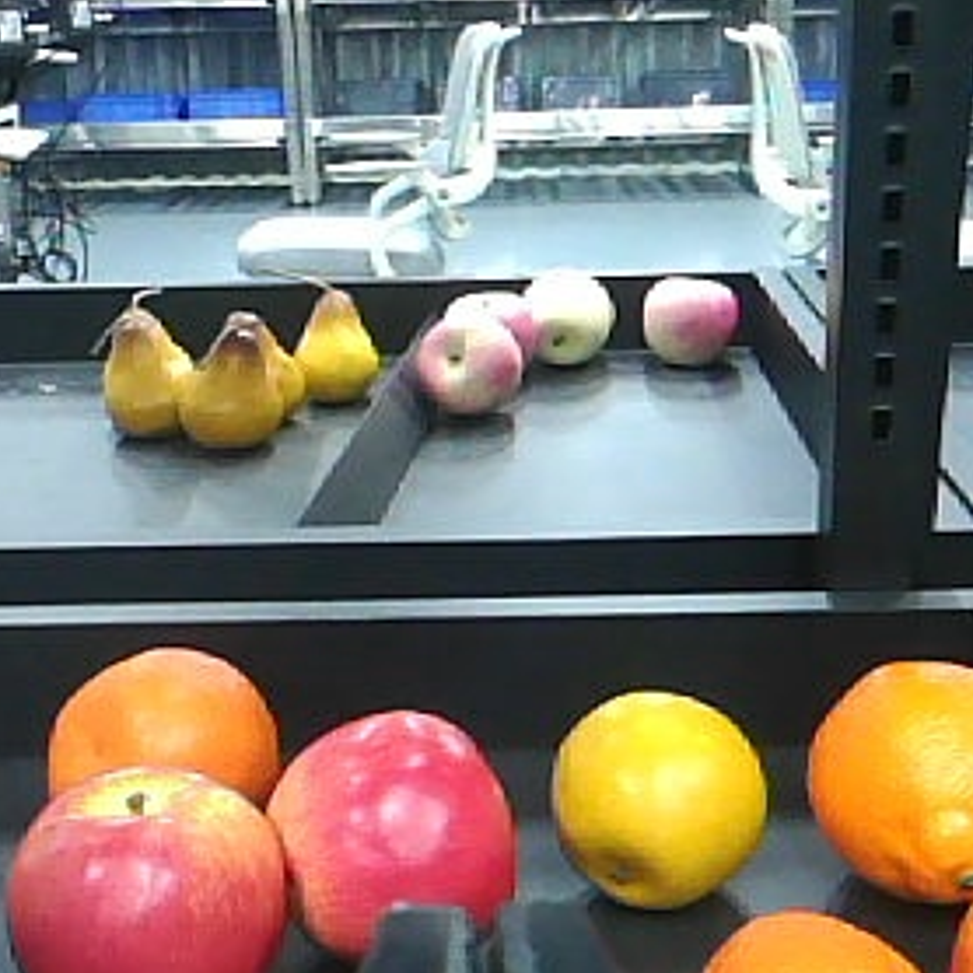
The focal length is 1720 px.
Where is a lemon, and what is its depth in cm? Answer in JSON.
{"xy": [659, 778], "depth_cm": 65.4}
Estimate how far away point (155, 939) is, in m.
0.572
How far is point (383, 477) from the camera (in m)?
1.201
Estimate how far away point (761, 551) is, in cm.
90.8
